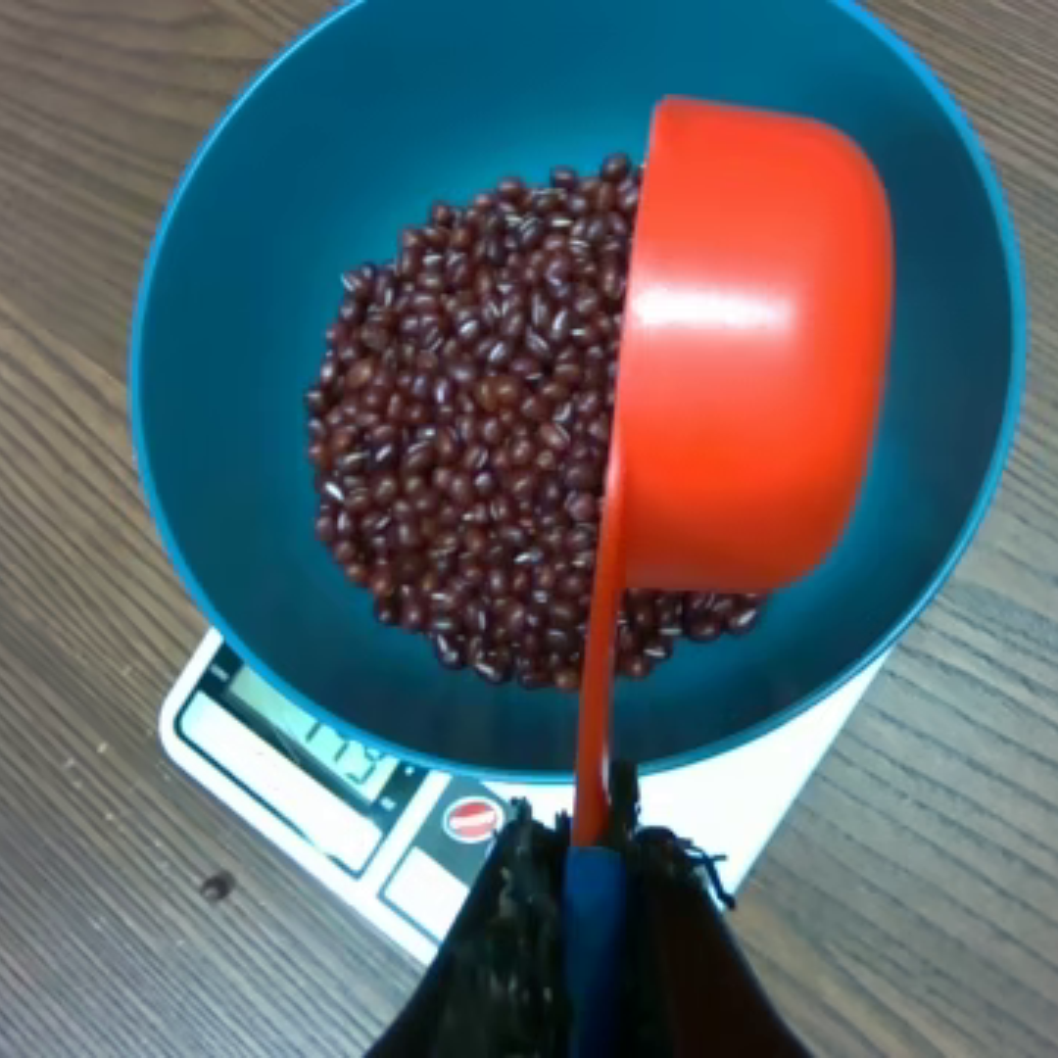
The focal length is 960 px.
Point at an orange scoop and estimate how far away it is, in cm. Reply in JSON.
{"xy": [759, 295], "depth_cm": 9.9}
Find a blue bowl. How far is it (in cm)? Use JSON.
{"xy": [433, 98], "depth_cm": 21.5}
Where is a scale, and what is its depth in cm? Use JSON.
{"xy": [386, 824], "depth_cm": 24.4}
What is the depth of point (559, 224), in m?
0.235
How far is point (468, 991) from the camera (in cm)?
6.1
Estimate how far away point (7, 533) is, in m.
0.290
